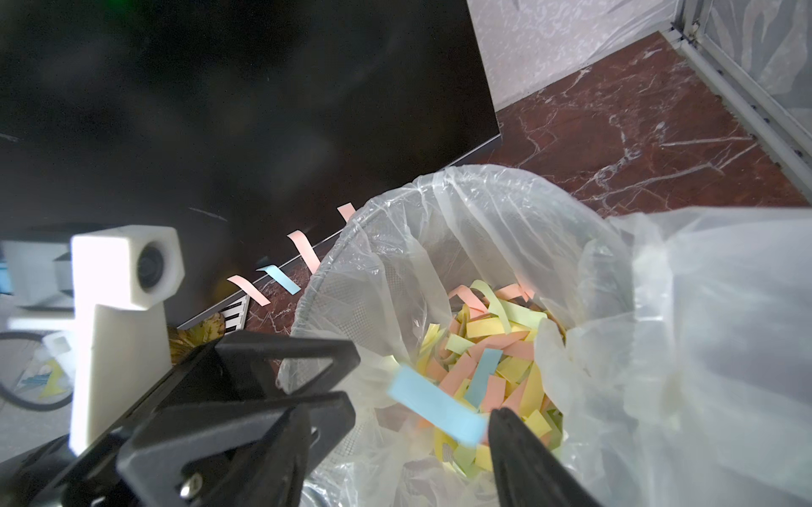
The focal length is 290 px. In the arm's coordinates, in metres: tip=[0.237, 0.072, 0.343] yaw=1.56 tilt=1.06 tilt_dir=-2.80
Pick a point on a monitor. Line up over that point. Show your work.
Monitor: at (220, 110)
Spot straight below the gripper: (542, 422)
Offset right in the picture ≈ -0.157 m
Offset up in the picture ≈ 0.215 m
Picture right, in the arm's axes = (cos(yaw), sin(yaw)) = (cos(1.56), sin(1.56)) = (0.011, 1.000)
Picture up, in the arm's axes = (-sin(yaw), cos(yaw)) = (-1.000, 0.011)
Move = offset right * picture right + offset up * picture up = -0.157 * (0.011, 1.000) + 0.215 * (-1.000, 0.011) = (-0.217, -0.155) m
New position = tip + move = (0.237, 0.072) + (-0.217, -0.155) = (0.020, -0.083) m
Length of the move = sqrt((-0.217)^2 + (-0.155)^2) = 0.267 m
Lined up before moving (within 0.02 m)? 0.267 >= 0.02, so no
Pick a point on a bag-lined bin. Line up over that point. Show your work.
Bag-lined bin: at (438, 184)
Spot straight below the gripper: (542, 422)
Offset right in the picture ≈ -0.007 m
Offset up in the picture ≈ 0.152 m
Picture right, in the arm's axes = (cos(yaw), sin(yaw)) = (cos(1.56), sin(1.56)) = (0.011, 1.000)
Picture up, in the arm's axes = (-sin(yaw), cos(yaw)) = (-1.000, 0.011)
Move = offset right * picture right + offset up * picture up = -0.007 * (0.011, 1.000) + 0.152 * (-1.000, 0.011) = (-0.152, -0.005) m
New position = tip + move = (0.237, 0.072) + (-0.152, -0.005) = (0.085, 0.067) m
Length of the move = sqrt((-0.152)^2 + (-0.005)^2) = 0.152 m
Lined up before moving (within 0.02 m)? 0.152 >= 0.02, so no
